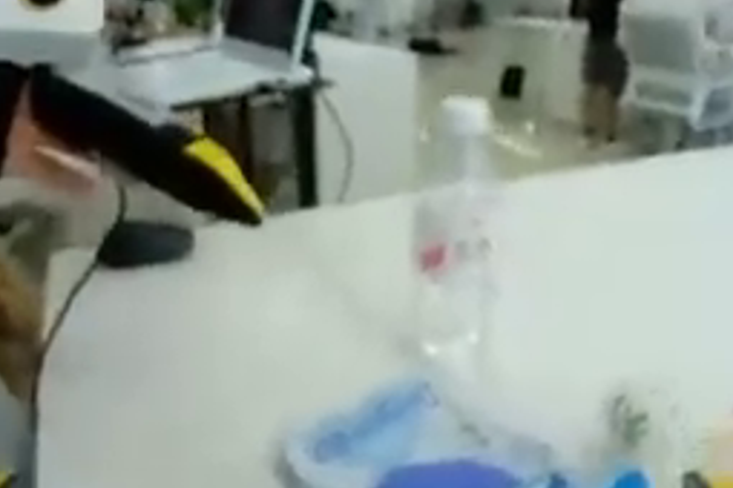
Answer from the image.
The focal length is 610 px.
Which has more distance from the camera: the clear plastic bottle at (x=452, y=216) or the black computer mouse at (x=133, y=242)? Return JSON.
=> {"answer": "black computer mouse"}
